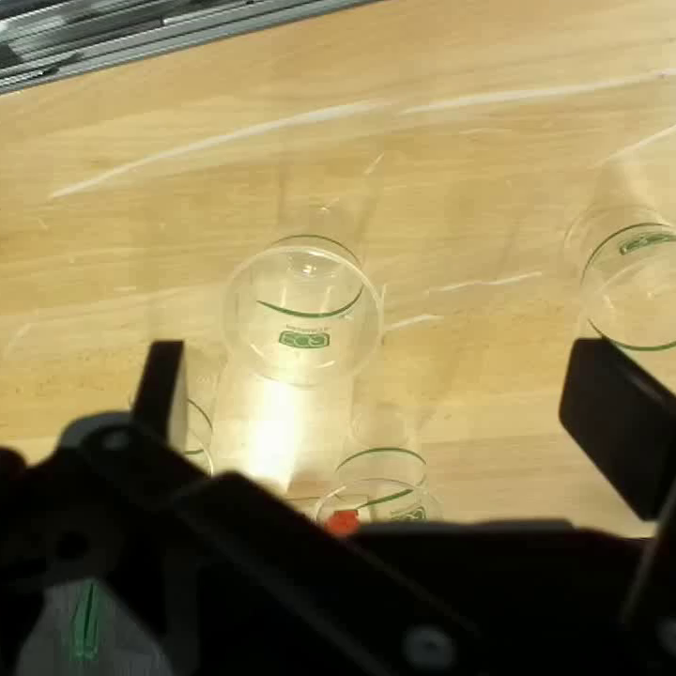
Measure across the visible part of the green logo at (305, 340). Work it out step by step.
Real span ≈ 3.8 cm
Endpoints: (278, 339), (328, 341)
Span in pixels = √((328 - 278)² + (341 - 339)²) = 50 px
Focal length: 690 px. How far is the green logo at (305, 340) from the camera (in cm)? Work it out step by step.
Depth = focal length × real span / span in pixels = 690 × 3.8 / 50 = 52.4 cm
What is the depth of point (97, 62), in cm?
45.0
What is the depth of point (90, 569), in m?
0.117
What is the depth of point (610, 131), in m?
0.408
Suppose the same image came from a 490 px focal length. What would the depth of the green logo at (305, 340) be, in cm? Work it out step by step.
Depth = focal length × real span / span in pixels = 490 × 3.8 / 50 = 37.2 cm
